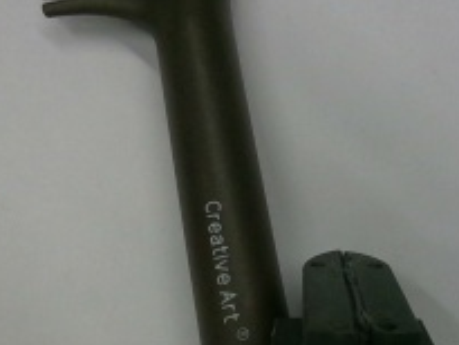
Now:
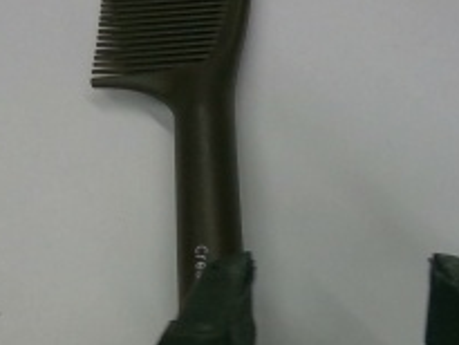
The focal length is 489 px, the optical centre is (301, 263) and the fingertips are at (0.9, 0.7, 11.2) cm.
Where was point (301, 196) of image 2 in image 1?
[323, 144]
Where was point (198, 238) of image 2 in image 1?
[207, 192]
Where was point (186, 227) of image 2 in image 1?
[190, 180]
